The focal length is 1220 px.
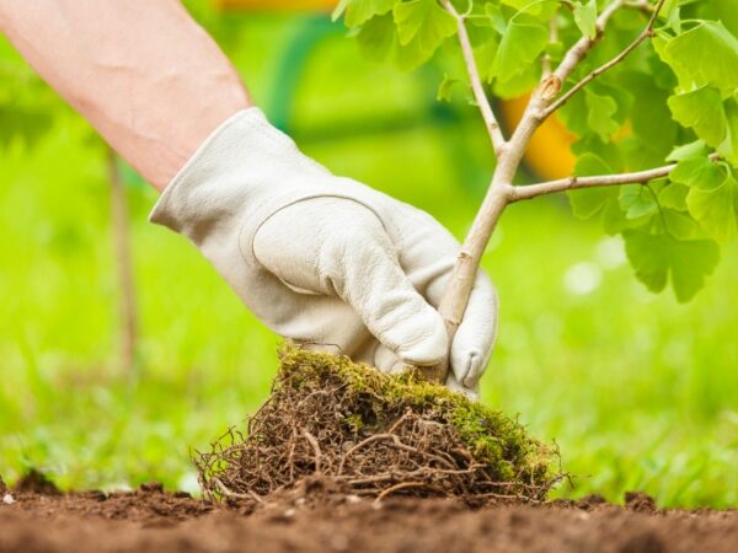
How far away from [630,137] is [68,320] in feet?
8.12

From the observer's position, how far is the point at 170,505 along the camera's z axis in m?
1.69

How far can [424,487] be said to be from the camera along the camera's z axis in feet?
5.19

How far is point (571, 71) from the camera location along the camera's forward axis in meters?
1.82

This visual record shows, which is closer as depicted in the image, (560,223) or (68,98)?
(68,98)

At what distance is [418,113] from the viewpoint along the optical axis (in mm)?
6597

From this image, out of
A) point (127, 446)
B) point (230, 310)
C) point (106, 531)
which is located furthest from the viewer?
point (230, 310)

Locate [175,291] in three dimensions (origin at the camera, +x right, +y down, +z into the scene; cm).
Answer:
(-71, 6, 446)

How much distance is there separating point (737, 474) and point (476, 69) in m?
1.11

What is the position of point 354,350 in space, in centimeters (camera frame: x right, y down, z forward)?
(-2, 11, 183)

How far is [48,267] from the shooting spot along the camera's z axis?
15.7 ft

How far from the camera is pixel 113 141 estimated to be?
1.89 m

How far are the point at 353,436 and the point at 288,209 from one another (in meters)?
0.34

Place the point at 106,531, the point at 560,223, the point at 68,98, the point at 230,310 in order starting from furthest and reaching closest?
the point at 560,223 → the point at 230,310 → the point at 68,98 → the point at 106,531

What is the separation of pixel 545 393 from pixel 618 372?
0.27 metres

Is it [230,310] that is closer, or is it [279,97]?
[230,310]

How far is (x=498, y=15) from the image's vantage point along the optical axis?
6.19 ft

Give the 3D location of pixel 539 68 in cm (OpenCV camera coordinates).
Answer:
(28, -34, 198)

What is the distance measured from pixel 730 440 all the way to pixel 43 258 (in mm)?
2975

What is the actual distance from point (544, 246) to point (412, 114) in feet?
5.45

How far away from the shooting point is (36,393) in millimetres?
3198

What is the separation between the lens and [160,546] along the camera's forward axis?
1216 millimetres

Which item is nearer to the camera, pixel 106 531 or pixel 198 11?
pixel 106 531
